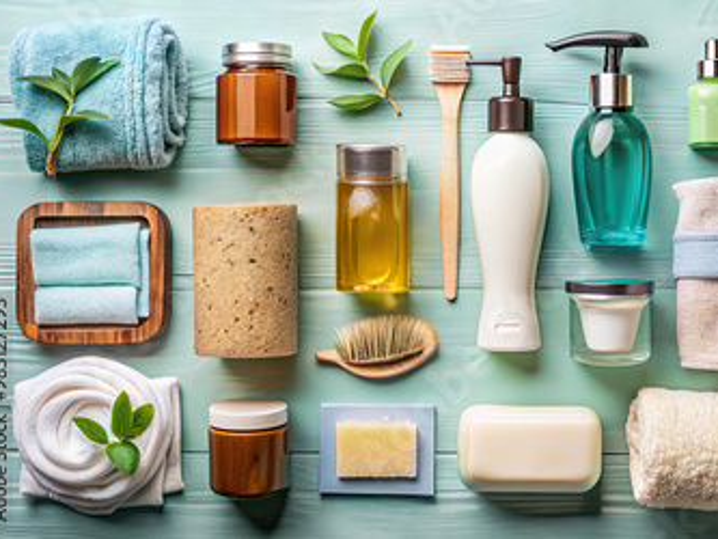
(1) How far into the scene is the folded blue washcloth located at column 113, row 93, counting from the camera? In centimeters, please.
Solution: 85.6 centimeters
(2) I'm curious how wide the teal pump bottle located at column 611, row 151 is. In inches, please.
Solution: 2.1 inches
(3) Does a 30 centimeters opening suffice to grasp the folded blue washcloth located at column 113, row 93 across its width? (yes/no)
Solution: yes
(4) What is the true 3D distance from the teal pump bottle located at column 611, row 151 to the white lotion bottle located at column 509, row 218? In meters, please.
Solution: 0.087 meters
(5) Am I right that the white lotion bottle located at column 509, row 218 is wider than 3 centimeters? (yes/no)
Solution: yes
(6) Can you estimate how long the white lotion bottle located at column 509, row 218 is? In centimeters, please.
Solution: 21.1 centimeters
